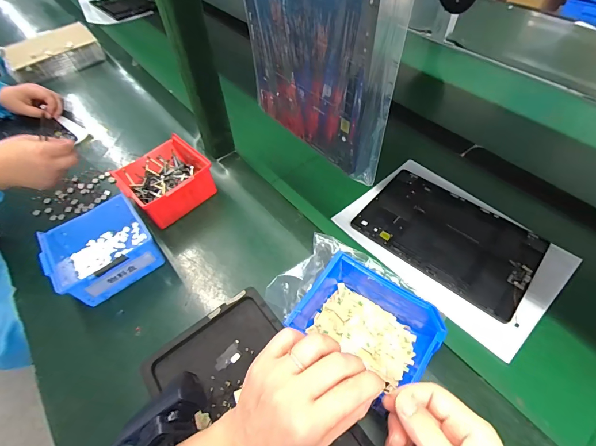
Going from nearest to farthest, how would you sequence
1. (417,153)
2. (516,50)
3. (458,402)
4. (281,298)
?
(458,402), (281,298), (417,153), (516,50)

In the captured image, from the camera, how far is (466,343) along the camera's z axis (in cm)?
37.7

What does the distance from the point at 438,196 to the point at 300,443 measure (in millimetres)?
438

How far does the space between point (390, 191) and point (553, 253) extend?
9.42 inches

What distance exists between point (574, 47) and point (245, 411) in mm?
1400

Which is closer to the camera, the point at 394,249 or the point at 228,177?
the point at 394,249

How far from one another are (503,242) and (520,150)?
1.077 feet

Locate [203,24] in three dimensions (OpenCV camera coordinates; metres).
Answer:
(-0.128, -0.270, 0.433)

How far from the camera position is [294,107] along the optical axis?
13.68 inches

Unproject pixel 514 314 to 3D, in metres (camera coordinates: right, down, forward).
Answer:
(0.269, 0.113, 0.397)

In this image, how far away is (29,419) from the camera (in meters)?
1.161

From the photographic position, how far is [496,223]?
489mm

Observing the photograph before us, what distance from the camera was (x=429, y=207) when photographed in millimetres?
513

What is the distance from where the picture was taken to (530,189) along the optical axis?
0.537 m

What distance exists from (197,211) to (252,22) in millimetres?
329

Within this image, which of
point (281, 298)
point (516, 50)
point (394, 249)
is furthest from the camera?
point (516, 50)

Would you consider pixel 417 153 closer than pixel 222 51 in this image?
No

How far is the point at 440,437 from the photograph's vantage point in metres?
0.206

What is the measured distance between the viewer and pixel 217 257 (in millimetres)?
480

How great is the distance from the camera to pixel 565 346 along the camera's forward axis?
1.233 feet

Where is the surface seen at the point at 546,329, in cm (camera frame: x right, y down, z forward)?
(30.1, 12.9, 38.7)

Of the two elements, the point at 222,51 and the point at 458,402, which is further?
the point at 222,51

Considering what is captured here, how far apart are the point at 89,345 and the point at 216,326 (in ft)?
0.580
